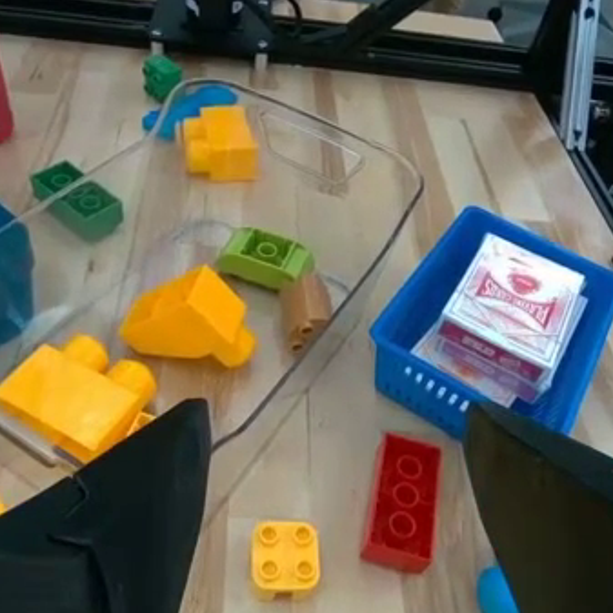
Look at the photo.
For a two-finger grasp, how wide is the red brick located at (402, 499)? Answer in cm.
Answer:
3.3
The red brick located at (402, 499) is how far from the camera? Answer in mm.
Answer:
304
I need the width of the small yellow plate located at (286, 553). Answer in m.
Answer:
0.032
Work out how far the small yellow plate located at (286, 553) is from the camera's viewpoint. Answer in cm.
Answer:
27.6
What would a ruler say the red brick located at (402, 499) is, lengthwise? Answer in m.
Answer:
0.067
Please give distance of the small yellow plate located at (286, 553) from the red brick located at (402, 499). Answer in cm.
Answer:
6.8
